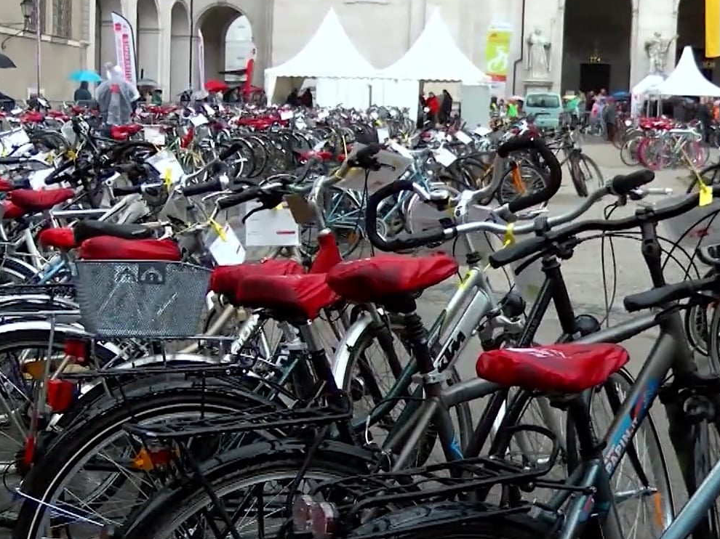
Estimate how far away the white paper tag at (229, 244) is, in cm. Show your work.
Endpoints: (213, 222), (237, 264)
Real size ≈ 16.2 cm
Size in the image = sqrt((237 - 213)^2 + (264 - 222)^2) = 48 px
Focal length ≈ 1250 px
Depth = focal length * real size / size in the image = 1250 * 16.2 / 48 = 421.9 cm
